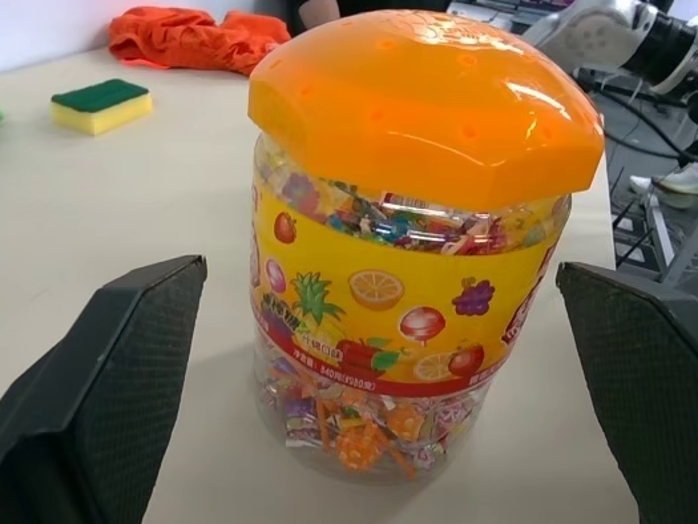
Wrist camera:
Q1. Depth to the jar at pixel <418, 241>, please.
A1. about 6.3 inches

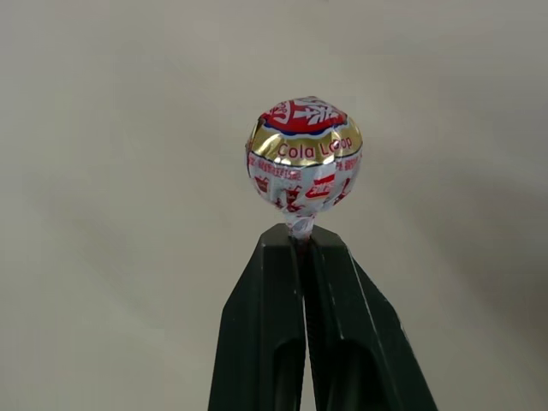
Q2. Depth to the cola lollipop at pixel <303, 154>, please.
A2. about 3.0 inches

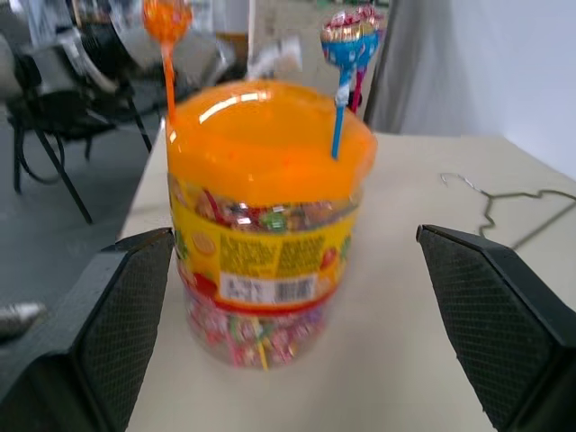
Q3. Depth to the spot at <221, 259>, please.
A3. about 8.3 inches

